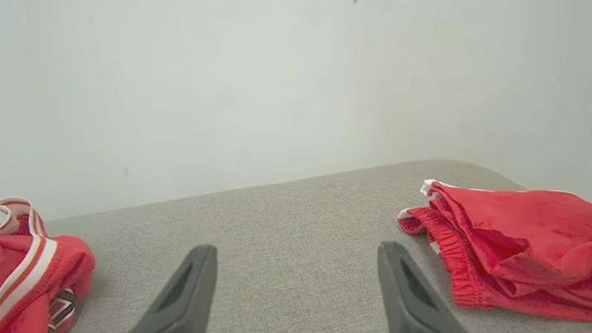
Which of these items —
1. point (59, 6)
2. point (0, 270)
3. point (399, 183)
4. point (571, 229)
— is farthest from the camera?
point (59, 6)

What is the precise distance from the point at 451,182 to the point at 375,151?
23.3cm

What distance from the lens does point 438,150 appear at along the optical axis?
0.710 metres

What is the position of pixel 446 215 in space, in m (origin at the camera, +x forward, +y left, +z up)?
(0.294, -0.112, -0.036)

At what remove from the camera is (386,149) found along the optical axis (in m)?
0.698

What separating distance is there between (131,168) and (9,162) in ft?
0.572

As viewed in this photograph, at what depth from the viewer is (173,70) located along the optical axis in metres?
0.624

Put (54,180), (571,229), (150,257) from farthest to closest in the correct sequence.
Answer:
1. (54,180)
2. (150,257)
3. (571,229)

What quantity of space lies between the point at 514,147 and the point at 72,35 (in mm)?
722

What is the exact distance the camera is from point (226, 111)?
650mm

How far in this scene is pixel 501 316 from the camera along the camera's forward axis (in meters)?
0.250

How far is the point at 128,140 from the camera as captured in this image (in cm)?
64.0

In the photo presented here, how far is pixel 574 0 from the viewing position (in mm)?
658

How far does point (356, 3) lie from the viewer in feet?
2.079

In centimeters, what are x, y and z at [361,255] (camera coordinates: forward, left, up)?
(32.8, -5.4, -7.4)

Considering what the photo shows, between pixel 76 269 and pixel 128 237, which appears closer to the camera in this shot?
pixel 76 269

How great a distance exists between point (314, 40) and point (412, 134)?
221mm

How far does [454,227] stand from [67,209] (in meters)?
0.608

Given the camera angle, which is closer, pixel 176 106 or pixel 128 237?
pixel 128 237

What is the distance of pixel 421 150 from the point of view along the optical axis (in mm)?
706

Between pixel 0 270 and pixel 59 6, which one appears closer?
pixel 0 270

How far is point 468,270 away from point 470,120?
1.651ft

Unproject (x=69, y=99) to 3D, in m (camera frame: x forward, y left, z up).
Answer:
(0.614, 0.326, 0.095)
